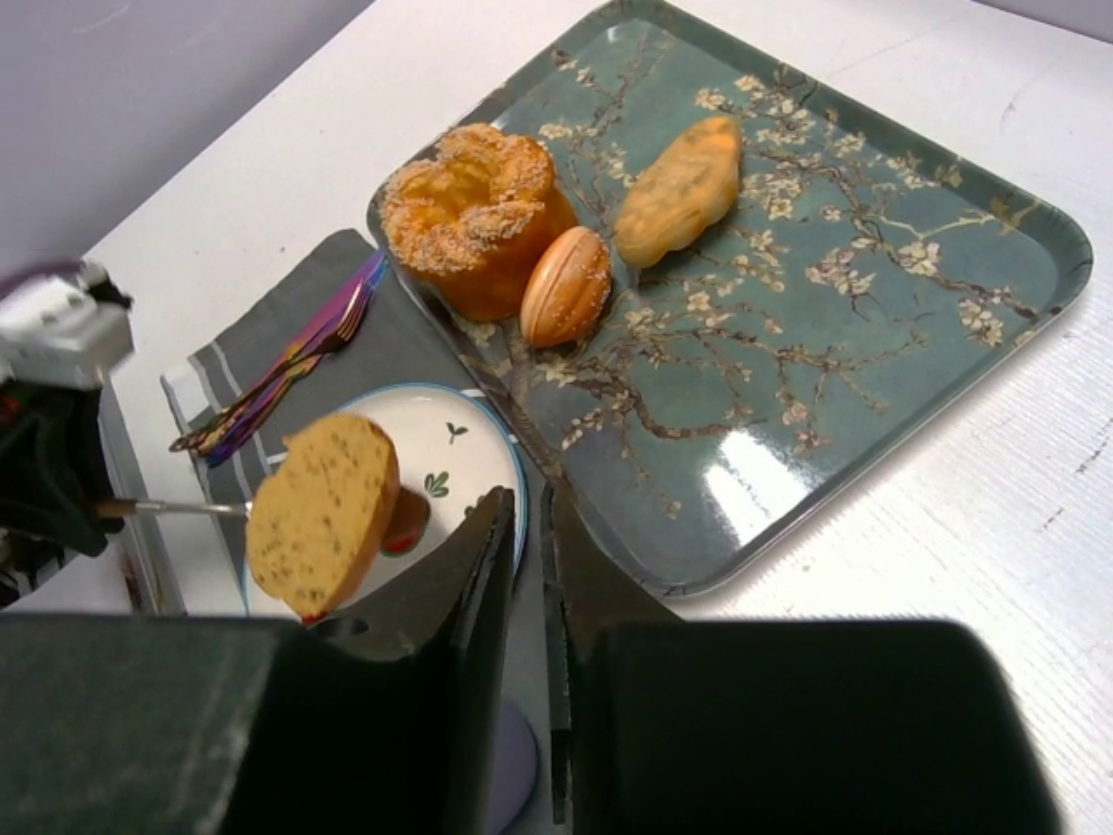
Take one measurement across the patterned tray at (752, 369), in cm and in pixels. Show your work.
Real size ≈ 30.6 cm
Opposite edges: (508, 418), (883, 117)
Size in pixels = √((883 − 508)² + (418 − 117)²) = 481 px
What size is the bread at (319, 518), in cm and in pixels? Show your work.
Real size ≈ 11.1 cm
Opposite edges: (276, 598), (371, 422)
Size in pixels = √((371 − 276)² + (598 − 422)²) = 200 px
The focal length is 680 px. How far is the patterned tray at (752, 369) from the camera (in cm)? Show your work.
Distance = focal length × real size / size in pixels = 680 × 30.6 / 481 = 43.3 cm
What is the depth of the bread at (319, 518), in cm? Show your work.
Distance = focal length × real size / size in pixels = 680 × 11.1 / 200 = 37.7 cm
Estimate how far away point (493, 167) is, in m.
0.445
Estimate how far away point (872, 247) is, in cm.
40.4
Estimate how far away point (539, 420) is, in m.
0.441
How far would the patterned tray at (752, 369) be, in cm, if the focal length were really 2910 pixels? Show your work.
Distance = focal length × real size / size in pixels = 2910 × 30.6 / 481 = 185.1 cm
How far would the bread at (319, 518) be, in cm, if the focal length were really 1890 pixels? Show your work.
Distance = focal length × real size / size in pixels = 1890 × 11.1 / 200 = 104.9 cm
